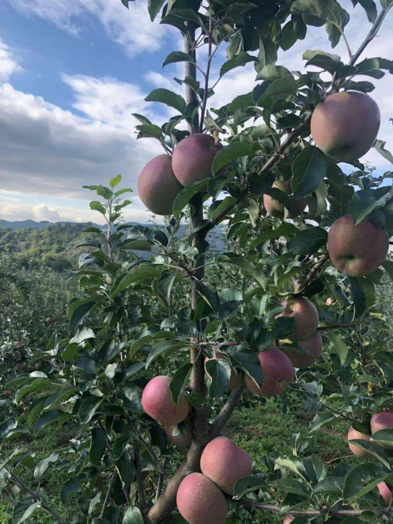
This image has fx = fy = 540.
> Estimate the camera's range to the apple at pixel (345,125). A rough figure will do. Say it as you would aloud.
Twenty-four inches
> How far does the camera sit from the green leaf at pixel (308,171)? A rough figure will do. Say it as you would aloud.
Twenty-four inches
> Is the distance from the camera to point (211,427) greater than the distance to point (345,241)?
Yes
